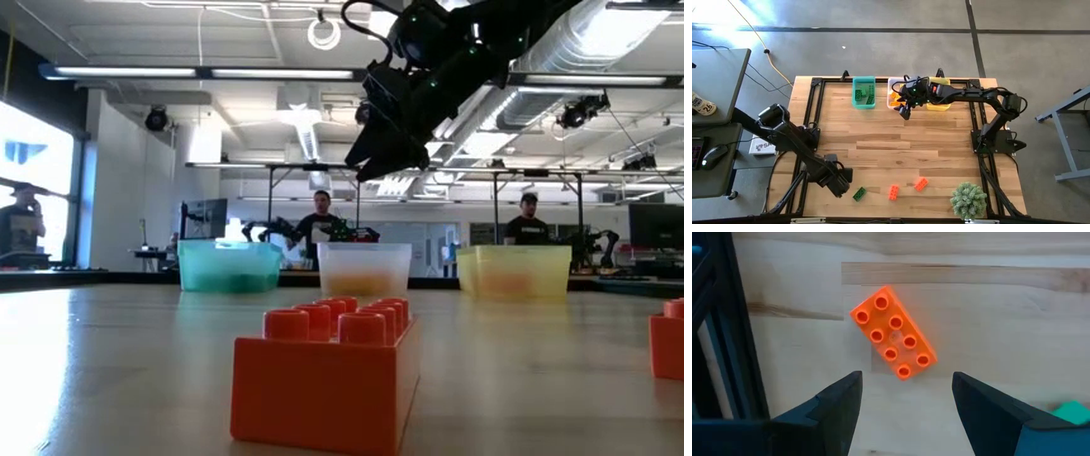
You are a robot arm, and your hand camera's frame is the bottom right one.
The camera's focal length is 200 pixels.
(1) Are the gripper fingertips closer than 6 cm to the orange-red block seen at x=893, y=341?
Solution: Yes.
